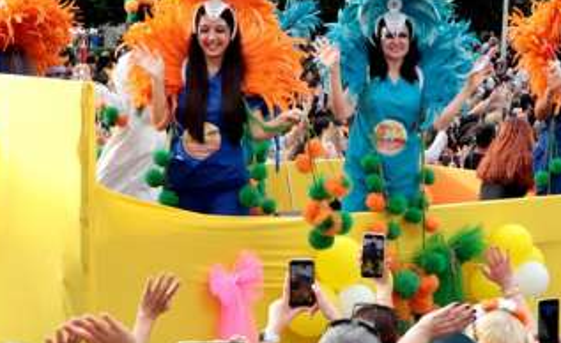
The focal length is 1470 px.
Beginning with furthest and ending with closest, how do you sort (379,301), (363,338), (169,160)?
(169,160)
(379,301)
(363,338)

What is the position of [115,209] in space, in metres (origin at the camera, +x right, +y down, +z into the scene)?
(-0.75, 0.17, 6.76)

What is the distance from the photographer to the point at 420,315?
783 centimetres

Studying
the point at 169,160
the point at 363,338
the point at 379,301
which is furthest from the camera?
the point at 169,160

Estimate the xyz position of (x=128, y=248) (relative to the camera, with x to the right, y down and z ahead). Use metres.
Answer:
(-0.69, 0.35, 6.78)

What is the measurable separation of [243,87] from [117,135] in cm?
111

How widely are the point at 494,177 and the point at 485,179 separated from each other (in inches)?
3.4

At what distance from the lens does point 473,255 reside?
26.2ft

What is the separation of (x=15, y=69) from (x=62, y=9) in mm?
538

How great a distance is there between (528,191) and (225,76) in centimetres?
245

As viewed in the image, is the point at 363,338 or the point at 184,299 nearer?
the point at 363,338

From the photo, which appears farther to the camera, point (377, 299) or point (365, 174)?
point (365, 174)

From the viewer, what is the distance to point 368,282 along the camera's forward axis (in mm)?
7615

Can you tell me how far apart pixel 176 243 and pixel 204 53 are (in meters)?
1.33

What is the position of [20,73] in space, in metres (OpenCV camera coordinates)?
(-1.50, -0.57, 8.69)

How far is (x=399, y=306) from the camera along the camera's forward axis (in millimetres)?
7734

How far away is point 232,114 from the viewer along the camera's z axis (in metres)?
7.86

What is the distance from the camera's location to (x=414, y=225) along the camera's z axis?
7904mm

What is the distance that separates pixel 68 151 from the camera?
261 inches

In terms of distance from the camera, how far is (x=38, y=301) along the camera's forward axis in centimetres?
680

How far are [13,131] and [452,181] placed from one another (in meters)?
4.39

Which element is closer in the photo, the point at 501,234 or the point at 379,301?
the point at 379,301

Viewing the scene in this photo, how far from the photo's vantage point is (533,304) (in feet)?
27.1
